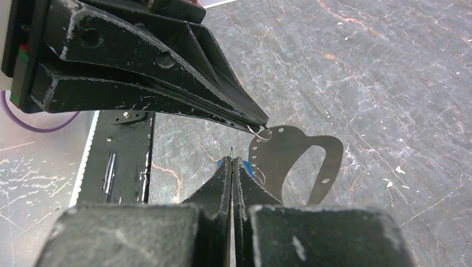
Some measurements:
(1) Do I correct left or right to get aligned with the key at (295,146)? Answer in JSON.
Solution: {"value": "right"}
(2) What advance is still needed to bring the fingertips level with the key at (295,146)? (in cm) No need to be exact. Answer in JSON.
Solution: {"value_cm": 13}
